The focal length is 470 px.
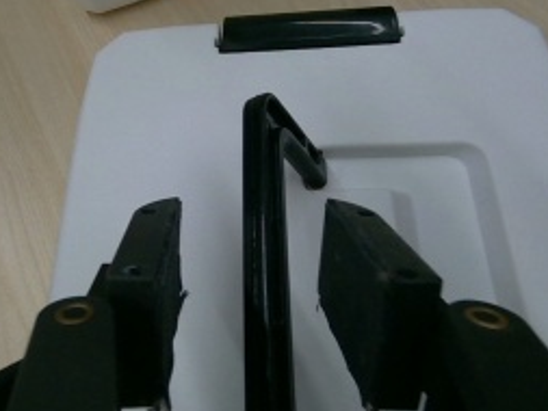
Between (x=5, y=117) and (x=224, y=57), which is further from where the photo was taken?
(x=5, y=117)

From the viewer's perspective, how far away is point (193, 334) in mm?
139

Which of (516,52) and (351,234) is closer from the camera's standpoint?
(351,234)

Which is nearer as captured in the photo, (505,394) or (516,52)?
(505,394)

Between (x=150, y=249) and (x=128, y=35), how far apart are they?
0.450ft

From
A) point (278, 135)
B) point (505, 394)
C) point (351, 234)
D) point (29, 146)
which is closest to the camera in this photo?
point (505, 394)

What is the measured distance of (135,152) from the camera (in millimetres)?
164

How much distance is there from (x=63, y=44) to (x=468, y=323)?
8.69 inches

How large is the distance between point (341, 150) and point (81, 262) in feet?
0.312

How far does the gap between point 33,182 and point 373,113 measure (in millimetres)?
140

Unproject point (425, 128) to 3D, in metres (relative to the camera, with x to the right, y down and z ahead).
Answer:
(0.051, -0.026, 0.168)

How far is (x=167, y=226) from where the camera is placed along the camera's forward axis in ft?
0.293

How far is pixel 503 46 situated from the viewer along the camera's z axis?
183 millimetres

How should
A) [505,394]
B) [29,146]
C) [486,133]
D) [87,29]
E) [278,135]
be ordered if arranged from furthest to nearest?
[87,29], [29,146], [486,133], [278,135], [505,394]

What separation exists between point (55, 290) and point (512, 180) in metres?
0.150

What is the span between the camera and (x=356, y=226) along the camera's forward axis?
0.089 metres

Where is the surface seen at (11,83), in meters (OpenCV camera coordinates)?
(-0.126, -0.059, 0.210)

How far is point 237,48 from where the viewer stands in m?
0.181

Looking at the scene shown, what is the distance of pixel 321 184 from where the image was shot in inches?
6.36

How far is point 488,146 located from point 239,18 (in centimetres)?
10.2

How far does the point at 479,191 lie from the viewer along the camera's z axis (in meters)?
0.162

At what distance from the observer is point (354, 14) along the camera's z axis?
187 mm

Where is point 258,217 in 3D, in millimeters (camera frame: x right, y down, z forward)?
(-3, 2, 94)
